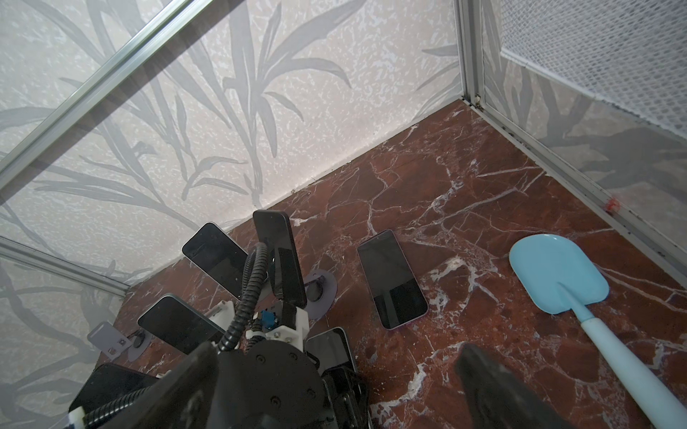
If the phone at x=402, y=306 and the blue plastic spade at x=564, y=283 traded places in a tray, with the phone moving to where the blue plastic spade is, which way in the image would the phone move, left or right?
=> right
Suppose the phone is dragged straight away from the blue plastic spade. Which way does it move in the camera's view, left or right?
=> left
